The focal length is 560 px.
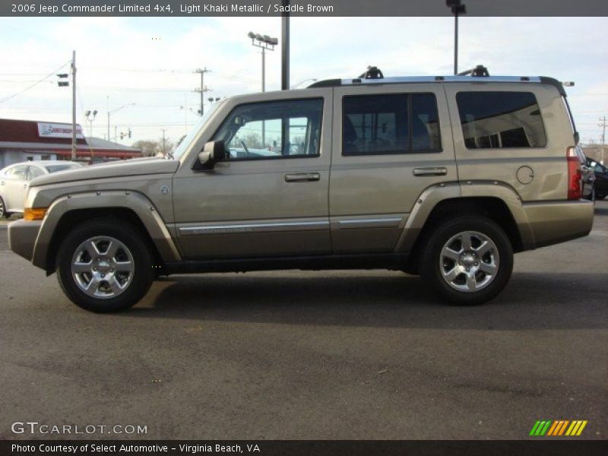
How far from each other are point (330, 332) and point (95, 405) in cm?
203

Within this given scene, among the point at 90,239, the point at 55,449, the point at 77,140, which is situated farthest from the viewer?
the point at 77,140

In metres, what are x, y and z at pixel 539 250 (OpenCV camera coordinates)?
(3.91, 0.37, 9.30)

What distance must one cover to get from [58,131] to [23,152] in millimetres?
4743

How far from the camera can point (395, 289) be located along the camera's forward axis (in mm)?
6305

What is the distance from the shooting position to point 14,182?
48.0 feet

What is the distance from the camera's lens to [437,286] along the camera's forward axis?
5.40m

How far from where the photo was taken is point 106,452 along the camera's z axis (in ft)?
9.56

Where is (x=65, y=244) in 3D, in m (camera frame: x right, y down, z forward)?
(-2.21, 0.15, 5.21)

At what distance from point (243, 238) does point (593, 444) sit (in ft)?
10.7

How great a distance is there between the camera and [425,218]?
17.4ft

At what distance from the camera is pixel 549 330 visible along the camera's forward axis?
4766 mm

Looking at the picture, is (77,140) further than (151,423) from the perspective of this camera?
Yes

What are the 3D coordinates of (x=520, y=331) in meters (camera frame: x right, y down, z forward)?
(1.82, 0.87, 4.72)

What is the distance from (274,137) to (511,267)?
8.49 feet

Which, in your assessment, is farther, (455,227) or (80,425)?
(455,227)

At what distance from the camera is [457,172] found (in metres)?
5.32

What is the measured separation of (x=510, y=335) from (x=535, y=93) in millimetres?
2411

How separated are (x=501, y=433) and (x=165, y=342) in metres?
2.66

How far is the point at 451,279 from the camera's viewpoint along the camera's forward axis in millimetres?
5402

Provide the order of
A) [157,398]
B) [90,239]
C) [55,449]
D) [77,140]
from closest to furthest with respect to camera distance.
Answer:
1. [55,449]
2. [157,398]
3. [90,239]
4. [77,140]

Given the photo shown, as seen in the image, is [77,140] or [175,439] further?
[77,140]

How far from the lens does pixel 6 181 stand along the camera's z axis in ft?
48.6
